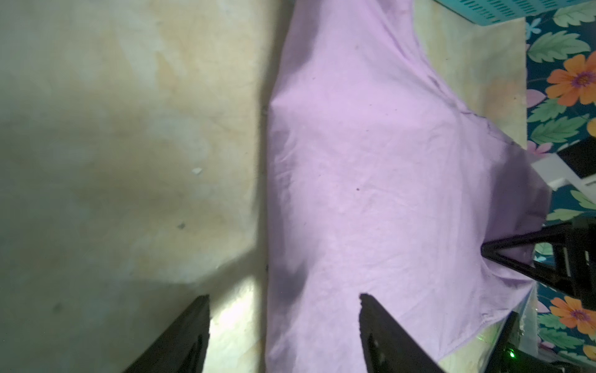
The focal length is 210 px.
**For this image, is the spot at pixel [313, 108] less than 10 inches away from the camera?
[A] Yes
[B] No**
[A]

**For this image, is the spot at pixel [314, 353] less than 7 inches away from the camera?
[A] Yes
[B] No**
[A]

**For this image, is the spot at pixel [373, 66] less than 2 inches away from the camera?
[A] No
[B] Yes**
[A]

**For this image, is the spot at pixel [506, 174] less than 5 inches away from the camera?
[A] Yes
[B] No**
[B]

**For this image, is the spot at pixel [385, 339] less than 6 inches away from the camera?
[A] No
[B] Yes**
[B]

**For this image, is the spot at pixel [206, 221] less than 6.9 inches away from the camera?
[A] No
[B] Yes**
[B]

